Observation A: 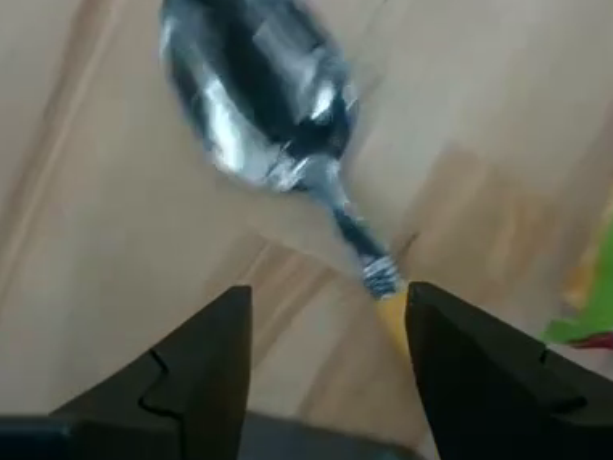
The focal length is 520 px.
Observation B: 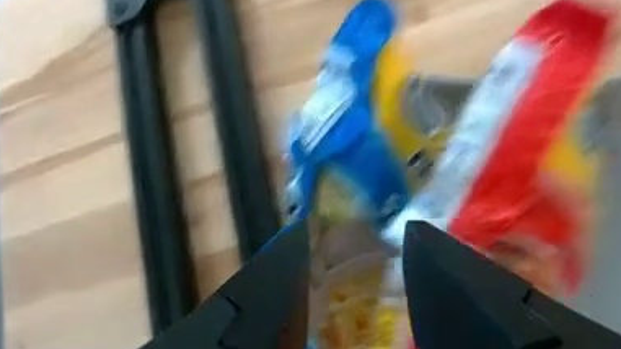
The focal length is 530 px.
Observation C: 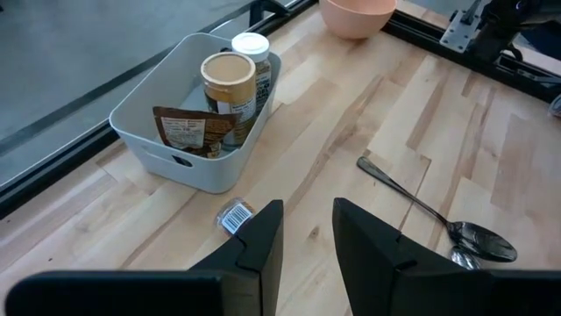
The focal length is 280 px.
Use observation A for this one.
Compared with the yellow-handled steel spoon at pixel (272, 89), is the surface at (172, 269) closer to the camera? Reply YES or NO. NO
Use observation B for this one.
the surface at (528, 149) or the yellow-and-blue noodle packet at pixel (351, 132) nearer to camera the surface at (528, 149)
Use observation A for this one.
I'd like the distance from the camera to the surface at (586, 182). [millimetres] 159 mm
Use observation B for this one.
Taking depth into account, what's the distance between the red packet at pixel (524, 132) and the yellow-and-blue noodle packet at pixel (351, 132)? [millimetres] 50 mm
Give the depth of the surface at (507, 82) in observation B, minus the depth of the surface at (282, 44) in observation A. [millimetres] 20 mm
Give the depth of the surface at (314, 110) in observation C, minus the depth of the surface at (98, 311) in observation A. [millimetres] 299 mm
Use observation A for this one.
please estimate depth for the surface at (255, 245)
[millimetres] 146 mm
